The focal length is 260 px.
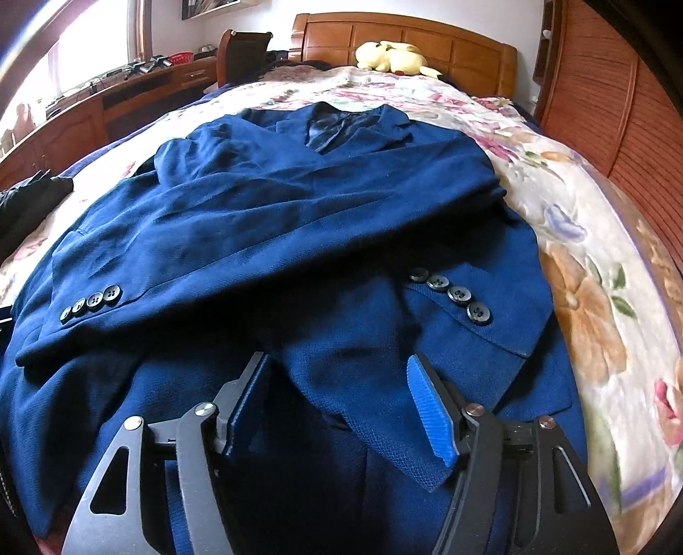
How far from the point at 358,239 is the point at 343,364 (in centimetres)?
6.4

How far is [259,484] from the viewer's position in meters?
0.080

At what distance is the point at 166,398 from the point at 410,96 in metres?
1.190

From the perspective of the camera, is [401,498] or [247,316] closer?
[401,498]

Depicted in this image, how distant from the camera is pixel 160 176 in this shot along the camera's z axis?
0.217 metres

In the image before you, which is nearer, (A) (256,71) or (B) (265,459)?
(B) (265,459)

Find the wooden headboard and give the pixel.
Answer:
[455, 51]

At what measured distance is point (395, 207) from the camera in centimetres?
15.7

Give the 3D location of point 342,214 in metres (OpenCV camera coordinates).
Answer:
(0.001, -0.042, 0.150)

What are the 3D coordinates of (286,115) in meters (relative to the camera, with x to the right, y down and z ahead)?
(-0.088, -0.281, 0.365)

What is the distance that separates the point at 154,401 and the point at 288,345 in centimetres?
6.8

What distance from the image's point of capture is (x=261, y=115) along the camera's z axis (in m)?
0.363

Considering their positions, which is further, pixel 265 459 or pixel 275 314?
pixel 275 314

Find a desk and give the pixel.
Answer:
(106, 115)

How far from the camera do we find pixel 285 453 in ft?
0.293

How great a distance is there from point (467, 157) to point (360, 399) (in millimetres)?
248

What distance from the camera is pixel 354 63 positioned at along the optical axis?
1.142m

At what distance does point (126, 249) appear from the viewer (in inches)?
5.27

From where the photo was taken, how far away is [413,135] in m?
0.307
